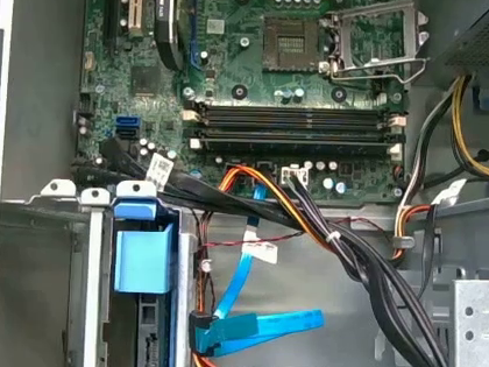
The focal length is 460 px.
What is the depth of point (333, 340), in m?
0.35
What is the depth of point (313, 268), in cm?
35.4
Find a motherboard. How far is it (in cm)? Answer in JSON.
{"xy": [243, 46], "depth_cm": 34.7}
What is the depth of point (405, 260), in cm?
31.3
